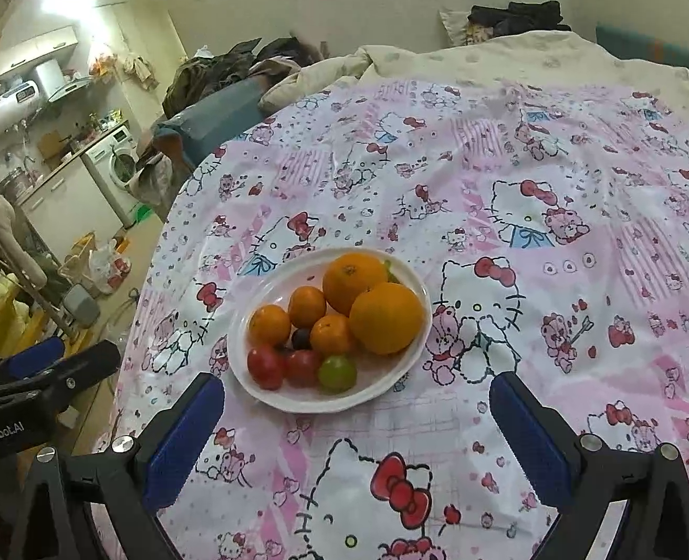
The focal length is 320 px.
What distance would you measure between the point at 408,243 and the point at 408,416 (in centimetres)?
20.4

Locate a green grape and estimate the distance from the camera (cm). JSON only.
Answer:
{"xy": [336, 373], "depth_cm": 25.6}

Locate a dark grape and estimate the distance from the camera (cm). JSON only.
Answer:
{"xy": [301, 339], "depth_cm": 29.7}

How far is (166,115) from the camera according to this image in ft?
2.823

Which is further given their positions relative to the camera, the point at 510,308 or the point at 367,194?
the point at 367,194

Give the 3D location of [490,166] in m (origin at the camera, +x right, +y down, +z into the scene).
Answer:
(0.216, -0.170, 0.428)

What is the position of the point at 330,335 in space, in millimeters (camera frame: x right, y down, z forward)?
(-12, 47, 273)

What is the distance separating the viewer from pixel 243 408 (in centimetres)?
27.4

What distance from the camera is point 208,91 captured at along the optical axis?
2.478 feet

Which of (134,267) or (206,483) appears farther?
(134,267)

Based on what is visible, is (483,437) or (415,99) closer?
(483,437)

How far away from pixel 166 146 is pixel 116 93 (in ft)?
8.781

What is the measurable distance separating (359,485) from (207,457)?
0.140 m

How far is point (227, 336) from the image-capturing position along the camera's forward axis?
305 mm

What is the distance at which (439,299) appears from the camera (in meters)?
0.295

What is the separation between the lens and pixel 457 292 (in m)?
0.287

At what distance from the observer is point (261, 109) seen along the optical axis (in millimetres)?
798

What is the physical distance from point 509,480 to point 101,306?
208.0cm

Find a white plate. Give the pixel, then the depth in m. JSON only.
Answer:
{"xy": [369, 396], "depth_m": 0.230}

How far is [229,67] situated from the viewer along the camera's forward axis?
78.3cm
